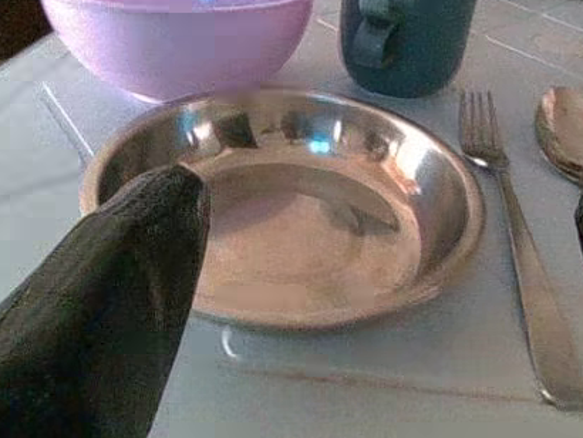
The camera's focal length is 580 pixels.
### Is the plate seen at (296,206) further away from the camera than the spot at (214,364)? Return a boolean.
true

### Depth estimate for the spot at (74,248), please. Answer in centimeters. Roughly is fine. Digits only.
7

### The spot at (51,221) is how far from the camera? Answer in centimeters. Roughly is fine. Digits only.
23

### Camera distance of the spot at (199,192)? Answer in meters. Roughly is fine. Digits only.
0.10

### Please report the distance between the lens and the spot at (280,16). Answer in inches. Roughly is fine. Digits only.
10

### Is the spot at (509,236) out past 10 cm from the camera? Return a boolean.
true

